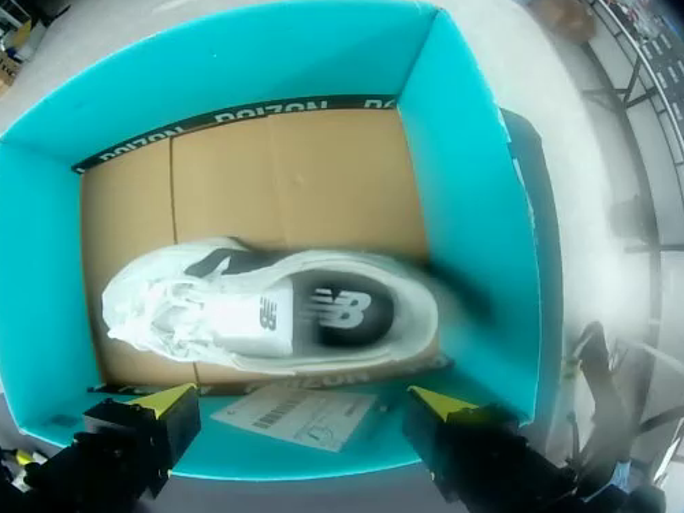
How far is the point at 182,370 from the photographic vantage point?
0.818 ft

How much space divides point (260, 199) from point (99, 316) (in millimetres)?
235

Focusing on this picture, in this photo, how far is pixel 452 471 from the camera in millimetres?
62

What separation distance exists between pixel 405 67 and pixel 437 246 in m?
0.170

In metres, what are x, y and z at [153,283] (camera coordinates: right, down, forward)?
(-0.141, 0.018, 0.184)

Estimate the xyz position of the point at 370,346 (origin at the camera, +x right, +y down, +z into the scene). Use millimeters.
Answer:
(22, 67, 207)

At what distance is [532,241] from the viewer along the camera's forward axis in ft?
0.442

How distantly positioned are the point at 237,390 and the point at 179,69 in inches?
11.21

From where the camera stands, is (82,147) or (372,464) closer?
(372,464)

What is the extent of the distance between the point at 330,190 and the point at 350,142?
58 millimetres

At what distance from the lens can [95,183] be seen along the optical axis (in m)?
0.249

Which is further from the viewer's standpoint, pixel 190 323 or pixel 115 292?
pixel 115 292

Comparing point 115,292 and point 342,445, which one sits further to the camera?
point 115,292

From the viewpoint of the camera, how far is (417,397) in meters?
0.096

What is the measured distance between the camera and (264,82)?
0.714 ft

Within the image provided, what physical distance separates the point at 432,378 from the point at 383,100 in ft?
0.896

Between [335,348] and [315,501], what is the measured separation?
0.774 ft

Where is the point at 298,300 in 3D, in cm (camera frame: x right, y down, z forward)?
(-3.0, 3.1, 20.1)

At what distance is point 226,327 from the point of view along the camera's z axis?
178 millimetres

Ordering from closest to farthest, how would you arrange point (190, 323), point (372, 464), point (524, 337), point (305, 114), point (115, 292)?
point (372, 464) → point (524, 337) → point (190, 323) → point (115, 292) → point (305, 114)

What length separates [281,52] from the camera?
0.597ft

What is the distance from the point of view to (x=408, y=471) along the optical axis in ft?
0.898

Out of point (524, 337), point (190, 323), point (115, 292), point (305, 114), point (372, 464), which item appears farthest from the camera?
point (305, 114)
